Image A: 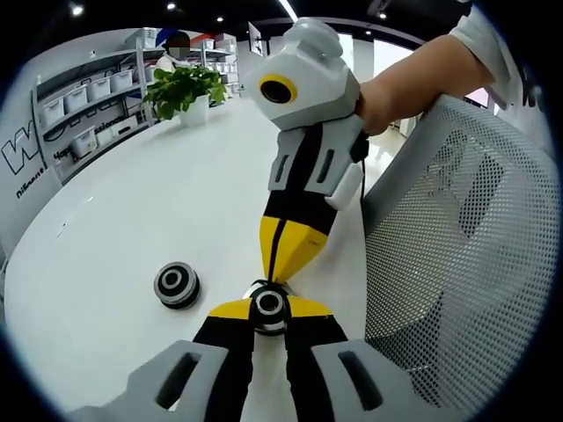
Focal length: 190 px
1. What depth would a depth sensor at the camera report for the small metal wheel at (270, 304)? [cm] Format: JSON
{"estimate_cm": 13.0}
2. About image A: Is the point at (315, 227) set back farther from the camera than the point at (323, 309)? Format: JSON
{"estimate": true}
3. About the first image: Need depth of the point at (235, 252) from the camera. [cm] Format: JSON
{"estimate_cm": 18.2}
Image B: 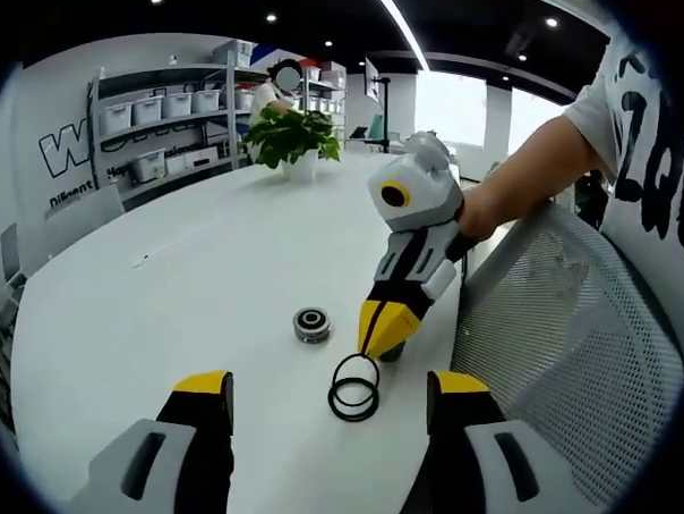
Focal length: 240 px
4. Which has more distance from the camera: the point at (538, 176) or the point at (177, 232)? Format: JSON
{"estimate": "point at (177, 232)"}
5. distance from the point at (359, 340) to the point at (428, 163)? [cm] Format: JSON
{"estimate_cm": 16.3}
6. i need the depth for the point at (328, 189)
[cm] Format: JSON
{"estimate_cm": 80.0}
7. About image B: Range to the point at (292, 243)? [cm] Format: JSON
{"estimate_cm": 45.8}
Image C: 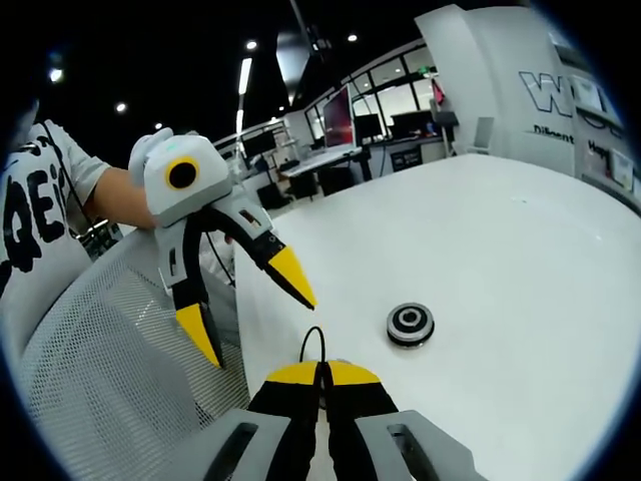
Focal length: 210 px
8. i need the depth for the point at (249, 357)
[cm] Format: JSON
{"estimate_cm": 20.4}
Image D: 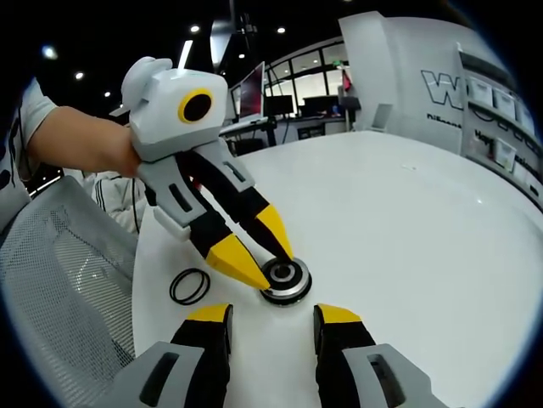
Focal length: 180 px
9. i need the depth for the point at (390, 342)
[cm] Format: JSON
{"estimate_cm": 8.4}
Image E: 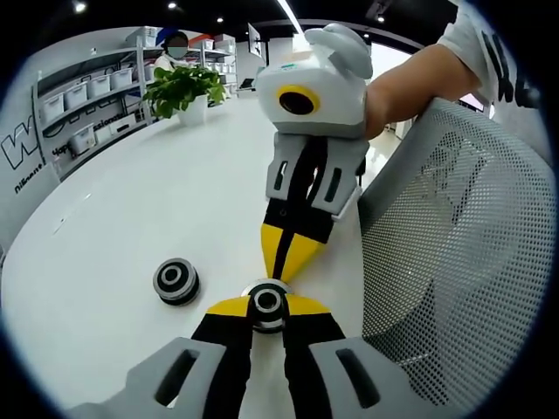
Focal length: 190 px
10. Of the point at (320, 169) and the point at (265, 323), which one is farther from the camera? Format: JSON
{"estimate": "point at (320, 169)"}
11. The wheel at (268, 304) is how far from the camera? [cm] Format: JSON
{"estimate_cm": 12.4}
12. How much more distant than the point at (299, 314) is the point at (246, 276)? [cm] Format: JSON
{"estimate_cm": 7.4}
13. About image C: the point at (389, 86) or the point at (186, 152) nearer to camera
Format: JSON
{"estimate": "point at (186, 152)"}
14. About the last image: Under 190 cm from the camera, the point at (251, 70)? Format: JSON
{"estimate": false}
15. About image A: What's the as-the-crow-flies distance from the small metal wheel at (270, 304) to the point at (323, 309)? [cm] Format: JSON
{"estimate_cm": 5.6}
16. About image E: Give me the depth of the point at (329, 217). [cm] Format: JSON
{"estimate_cm": 13.0}
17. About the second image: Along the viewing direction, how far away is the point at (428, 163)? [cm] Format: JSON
{"estimate_cm": 18.9}
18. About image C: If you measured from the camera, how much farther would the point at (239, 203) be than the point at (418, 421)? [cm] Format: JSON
{"estimate_cm": 12.6}
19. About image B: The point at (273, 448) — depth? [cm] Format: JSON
{"estimate_cm": 15.0}
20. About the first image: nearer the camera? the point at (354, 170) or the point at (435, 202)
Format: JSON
{"estimate": "point at (354, 170)"}
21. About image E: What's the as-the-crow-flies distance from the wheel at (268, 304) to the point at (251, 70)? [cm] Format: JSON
{"estimate_cm": 559.4}
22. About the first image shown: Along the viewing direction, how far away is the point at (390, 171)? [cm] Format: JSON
{"estimate_cm": 20.9}
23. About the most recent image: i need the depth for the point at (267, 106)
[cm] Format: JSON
{"estimate_cm": 11.8}
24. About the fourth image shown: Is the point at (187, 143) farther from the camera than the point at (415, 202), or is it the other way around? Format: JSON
{"estimate": "point at (415, 202)"}
